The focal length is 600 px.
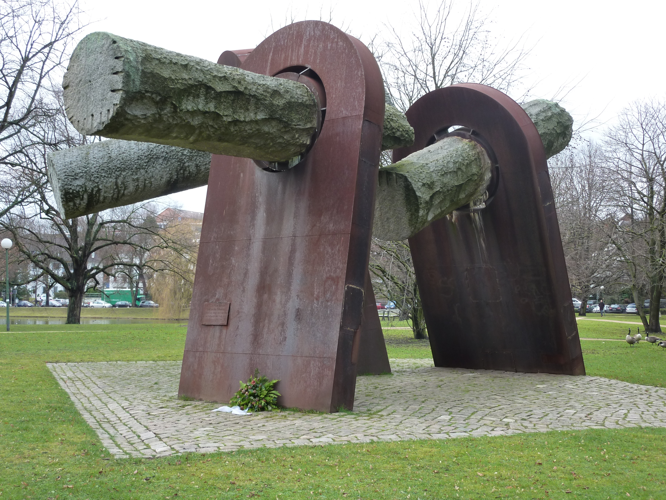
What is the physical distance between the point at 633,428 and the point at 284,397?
384 centimetres

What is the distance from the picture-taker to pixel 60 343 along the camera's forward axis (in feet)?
57.3

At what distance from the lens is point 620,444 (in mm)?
5566

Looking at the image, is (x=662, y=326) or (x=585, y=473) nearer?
(x=585, y=473)

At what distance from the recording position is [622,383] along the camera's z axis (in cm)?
1005

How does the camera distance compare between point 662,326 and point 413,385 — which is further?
point 662,326

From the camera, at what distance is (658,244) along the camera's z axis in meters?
21.3

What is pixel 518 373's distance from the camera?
35.6 feet

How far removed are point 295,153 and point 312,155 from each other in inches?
8.8

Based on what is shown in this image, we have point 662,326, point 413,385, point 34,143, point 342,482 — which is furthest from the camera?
point 662,326

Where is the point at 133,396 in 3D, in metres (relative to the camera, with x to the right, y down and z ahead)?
(-2.83, 2.08, 8.52)

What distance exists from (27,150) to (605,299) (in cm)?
5464

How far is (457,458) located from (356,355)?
7.54ft

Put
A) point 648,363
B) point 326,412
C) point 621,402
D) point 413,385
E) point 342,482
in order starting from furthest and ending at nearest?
1. point 648,363
2. point 413,385
3. point 621,402
4. point 326,412
5. point 342,482

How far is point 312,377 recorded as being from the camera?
7.00 meters

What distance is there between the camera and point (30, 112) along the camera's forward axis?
836 inches

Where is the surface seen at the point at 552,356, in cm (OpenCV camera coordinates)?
(382, 185, 1051)

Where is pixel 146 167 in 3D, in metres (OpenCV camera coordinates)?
(-2.48, -1.09, 8.01)

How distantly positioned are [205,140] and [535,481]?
432 centimetres

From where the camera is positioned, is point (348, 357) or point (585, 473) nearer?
point (585, 473)

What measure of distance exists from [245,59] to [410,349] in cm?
1098

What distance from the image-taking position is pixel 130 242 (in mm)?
29859

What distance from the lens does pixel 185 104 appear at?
5.64 meters
